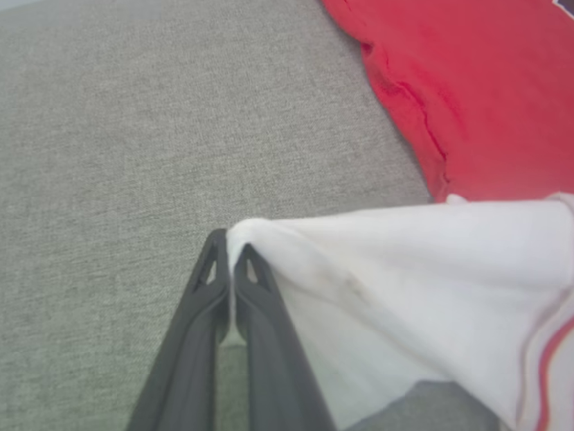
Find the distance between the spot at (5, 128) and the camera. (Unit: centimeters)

17.0 centimeters

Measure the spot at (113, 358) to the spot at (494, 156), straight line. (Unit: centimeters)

17.1 centimeters

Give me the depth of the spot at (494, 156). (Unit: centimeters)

15.2 centimeters

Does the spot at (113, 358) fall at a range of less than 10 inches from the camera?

yes

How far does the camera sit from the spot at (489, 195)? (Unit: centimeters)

14.2 centimeters

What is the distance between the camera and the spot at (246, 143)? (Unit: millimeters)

159 millimeters

